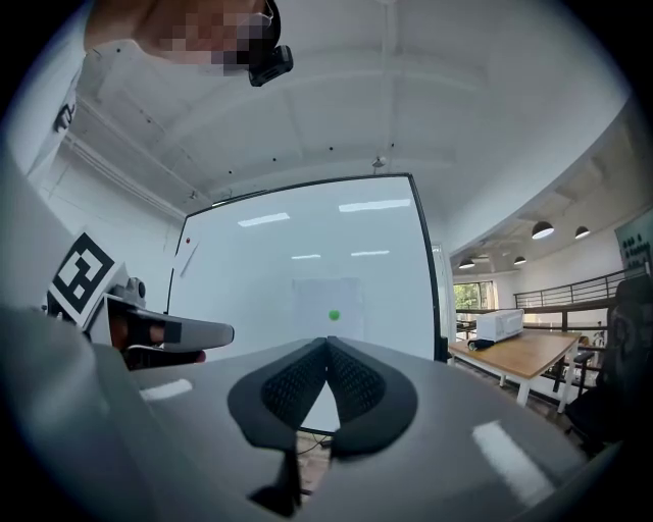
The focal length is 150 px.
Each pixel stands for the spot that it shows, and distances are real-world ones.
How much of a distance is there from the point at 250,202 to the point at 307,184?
26.3cm

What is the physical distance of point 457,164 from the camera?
2.13 metres

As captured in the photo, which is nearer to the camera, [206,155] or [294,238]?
[294,238]

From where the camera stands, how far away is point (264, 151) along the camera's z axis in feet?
7.16

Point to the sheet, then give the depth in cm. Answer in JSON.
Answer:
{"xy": [327, 311], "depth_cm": 42.8}

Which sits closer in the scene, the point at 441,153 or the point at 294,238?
the point at 294,238

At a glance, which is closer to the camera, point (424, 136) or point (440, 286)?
point (424, 136)

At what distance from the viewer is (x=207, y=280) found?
0.55 metres

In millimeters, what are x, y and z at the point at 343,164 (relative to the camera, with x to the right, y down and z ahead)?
(290, -1721, 2540)

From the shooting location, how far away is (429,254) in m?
0.41

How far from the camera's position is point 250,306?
0.48 metres

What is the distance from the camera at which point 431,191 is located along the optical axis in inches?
107.46

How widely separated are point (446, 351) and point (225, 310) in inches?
29.38

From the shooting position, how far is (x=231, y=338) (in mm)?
137

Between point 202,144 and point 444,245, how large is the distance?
4853mm

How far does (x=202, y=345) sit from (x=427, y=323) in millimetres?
483

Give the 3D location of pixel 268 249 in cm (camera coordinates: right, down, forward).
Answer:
(-20.6, -3.5, 52.2)

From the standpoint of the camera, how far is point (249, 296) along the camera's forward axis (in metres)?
0.49
